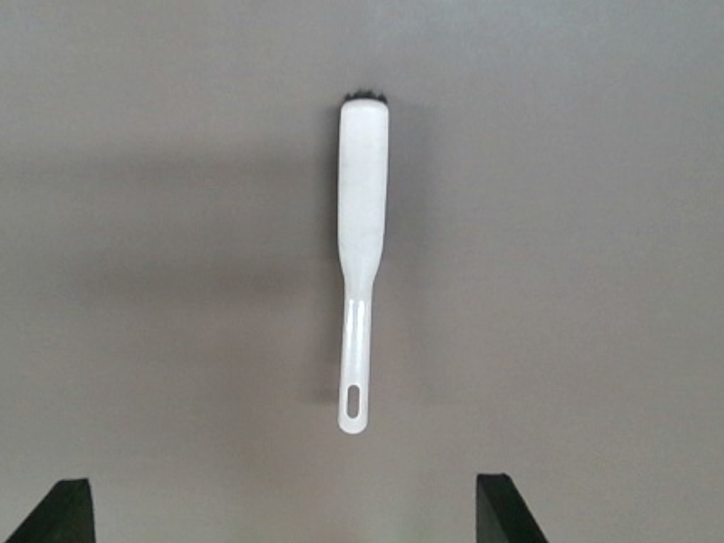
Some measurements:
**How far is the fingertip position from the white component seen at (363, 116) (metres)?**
0.389 metres

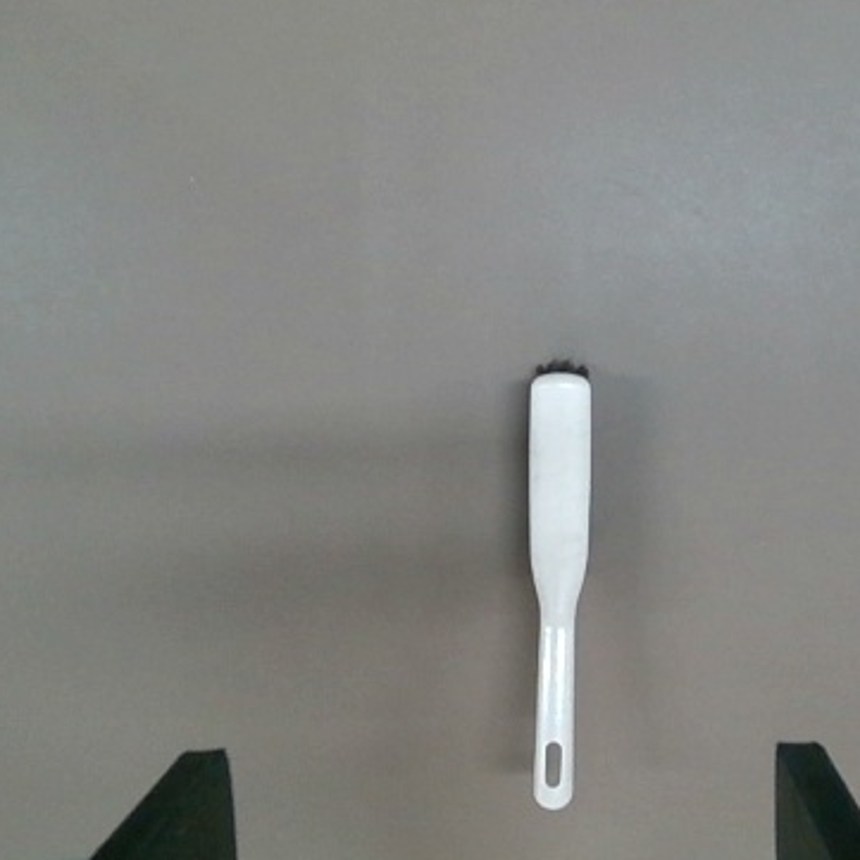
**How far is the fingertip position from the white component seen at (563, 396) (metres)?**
0.430 metres

